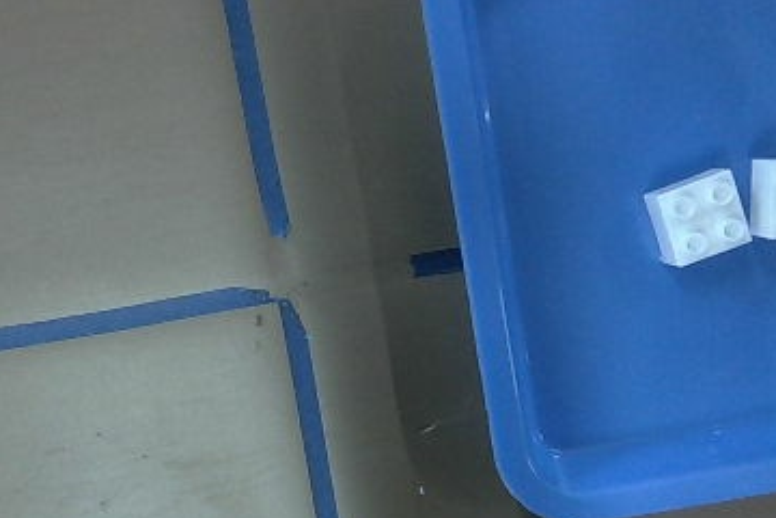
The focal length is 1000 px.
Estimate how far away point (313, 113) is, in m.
0.430
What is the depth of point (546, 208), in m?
0.434
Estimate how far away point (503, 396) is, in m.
0.419
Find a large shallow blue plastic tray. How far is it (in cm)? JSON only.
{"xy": [652, 16], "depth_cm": 41.9}
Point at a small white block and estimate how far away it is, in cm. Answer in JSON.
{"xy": [695, 212], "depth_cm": 41.4}
